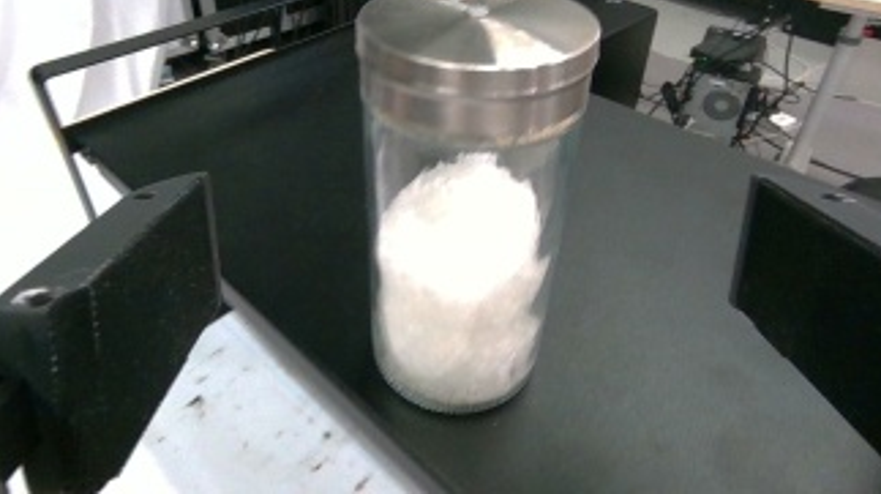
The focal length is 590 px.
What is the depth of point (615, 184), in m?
0.242
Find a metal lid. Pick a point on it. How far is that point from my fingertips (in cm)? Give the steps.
Where the fingertips would meet: pixel (466, 210), depth: about 11.2 cm
Metal lid: pixel (473, 50), depth: about 10.6 cm
Forward = object depth - fingertip depth = 10.6 - 11.2 = -0.6 cm
Right of the fingertips: about 0.1 cm
Down from the fingertips: about -2.9 cm
Distance = sqrt(forward^2 + right^2 + down^2) = sqrt((-0.6)^2 + 0.1^2 + (-2.9)^2) = 3.0 cm
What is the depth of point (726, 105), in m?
1.445
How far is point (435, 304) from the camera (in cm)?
13.6
